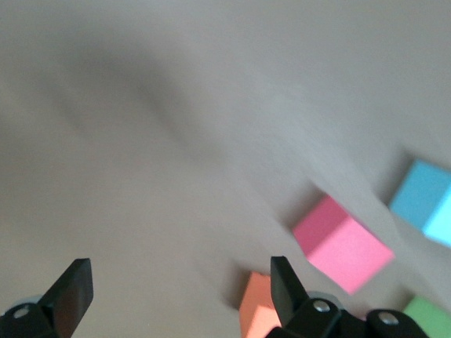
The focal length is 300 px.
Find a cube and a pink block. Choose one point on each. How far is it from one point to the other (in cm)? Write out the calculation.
Cube: pixel (422, 200), depth ~ 29.8 cm
Pink block: pixel (335, 241), depth ~ 29.2 cm
Difference across the image ~ 9.8 cm
Depth difference = 29.8 - 29.2 = 0.6 cm
Straight-line distance = sqrt(difference across the image**2 + depth difference**2) = sqrt(9.8**2 + 0.6**2) = 9.8 cm
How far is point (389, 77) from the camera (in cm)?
31.1
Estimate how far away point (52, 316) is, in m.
0.111
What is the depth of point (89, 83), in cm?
33.0
